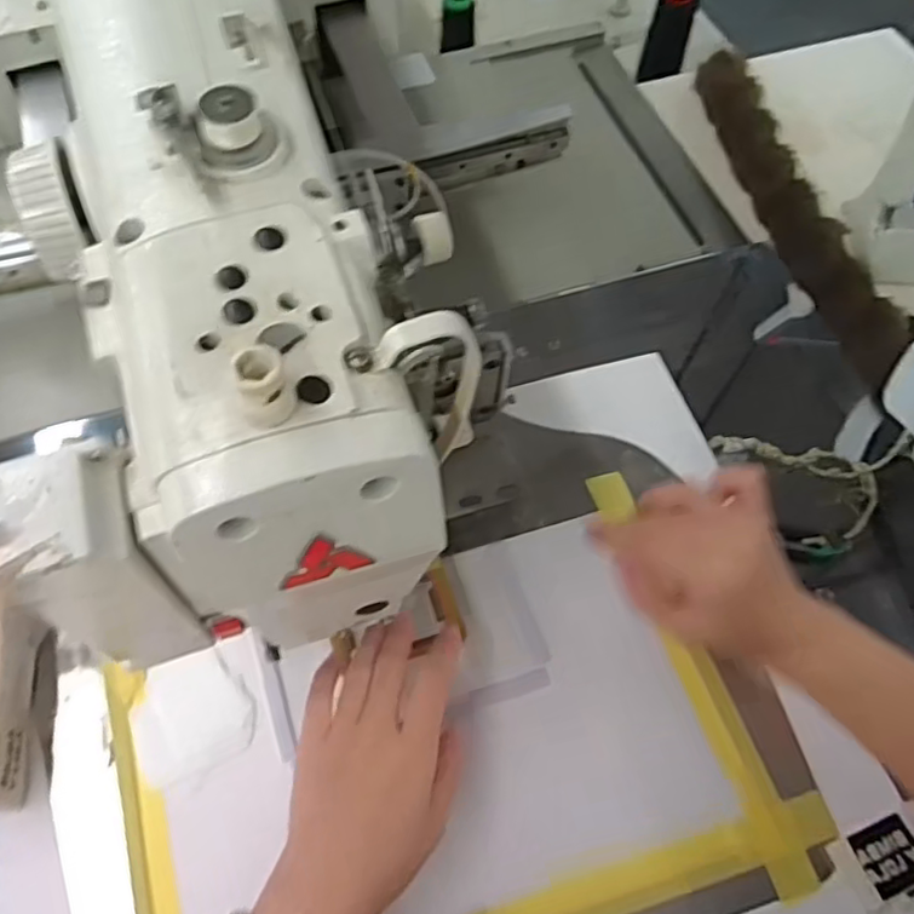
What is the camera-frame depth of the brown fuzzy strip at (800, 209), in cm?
64.8
